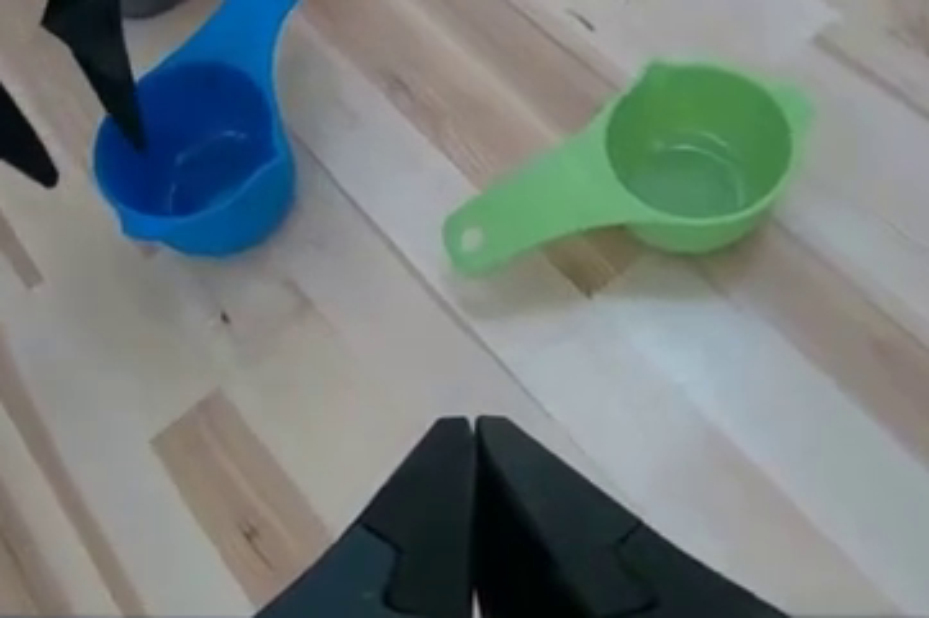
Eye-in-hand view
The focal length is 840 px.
Query: If the robot picked up the green cup located at (678,162), would it need to carry it left or right to reach the blue cup located at (211,101)?
[1] left
[2] right
Result: 1
Query: Would the fingertips overshoot the green cup located at (678,162) if the gripper advanced 60 cm?
[1] Yes
[2] No
Result: 1
